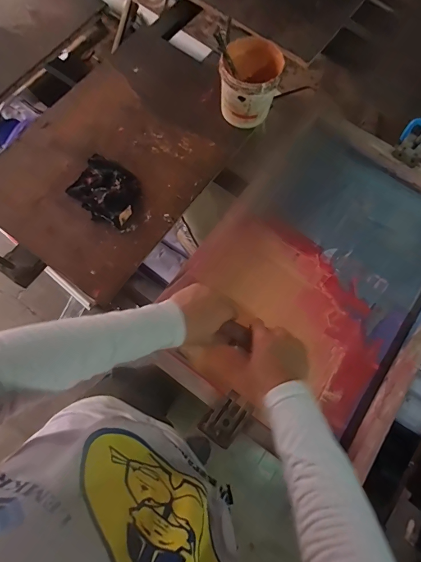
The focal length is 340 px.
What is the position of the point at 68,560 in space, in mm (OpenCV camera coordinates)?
(-87, 170, 204)

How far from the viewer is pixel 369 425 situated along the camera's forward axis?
0.58m

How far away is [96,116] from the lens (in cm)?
77.9

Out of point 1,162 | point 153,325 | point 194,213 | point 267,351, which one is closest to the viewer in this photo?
point 153,325

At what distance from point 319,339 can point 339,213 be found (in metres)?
0.27

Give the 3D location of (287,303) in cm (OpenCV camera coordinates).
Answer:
(15.1, 4.4, 66.1)

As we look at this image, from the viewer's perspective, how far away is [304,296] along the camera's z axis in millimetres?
665

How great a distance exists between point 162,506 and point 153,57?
1.11 meters

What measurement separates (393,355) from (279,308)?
9.00 inches

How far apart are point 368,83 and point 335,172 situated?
0.47 metres

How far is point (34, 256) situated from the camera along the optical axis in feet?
2.22

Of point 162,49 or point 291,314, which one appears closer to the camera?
point 291,314

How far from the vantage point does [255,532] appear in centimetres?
135.9

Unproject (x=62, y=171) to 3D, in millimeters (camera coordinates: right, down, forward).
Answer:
(-326, -242, 741)

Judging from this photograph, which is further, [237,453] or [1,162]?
[237,453]

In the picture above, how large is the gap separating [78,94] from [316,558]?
0.95 meters

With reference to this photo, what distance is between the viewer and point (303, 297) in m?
0.67

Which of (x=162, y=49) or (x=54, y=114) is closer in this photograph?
(x=54, y=114)

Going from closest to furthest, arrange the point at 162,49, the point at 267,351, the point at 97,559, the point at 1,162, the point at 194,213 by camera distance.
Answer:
the point at 97,559 → the point at 267,351 → the point at 1,162 → the point at 162,49 → the point at 194,213

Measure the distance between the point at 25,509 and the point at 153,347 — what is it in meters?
0.25

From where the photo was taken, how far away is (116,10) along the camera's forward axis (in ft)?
6.63

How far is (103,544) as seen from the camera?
23.3cm

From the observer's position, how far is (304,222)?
701 mm
